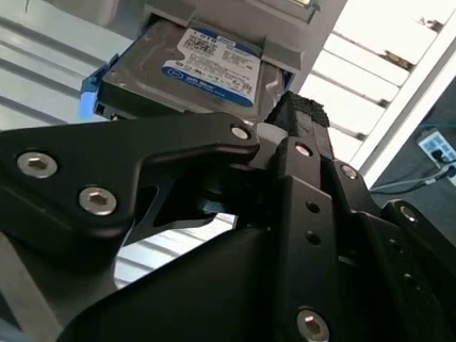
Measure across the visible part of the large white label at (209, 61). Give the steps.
Actual span ≈ 5.8 cm
Endpoints: (176, 48), (256, 81)
Span in pixels = √((256 - 176)² + (81 - 48)²) = 87 px
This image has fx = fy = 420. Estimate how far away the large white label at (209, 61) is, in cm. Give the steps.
Depth = focal length · actual span / span in pixels = 420 · 5.8 / 87 = 28.0 cm
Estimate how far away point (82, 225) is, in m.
0.068
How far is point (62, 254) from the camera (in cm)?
7.0
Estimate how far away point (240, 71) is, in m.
0.295
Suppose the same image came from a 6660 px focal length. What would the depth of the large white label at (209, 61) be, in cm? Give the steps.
Depth = focal length · actual span / span in pixels = 6660 · 5.8 / 87 = 444.0 cm
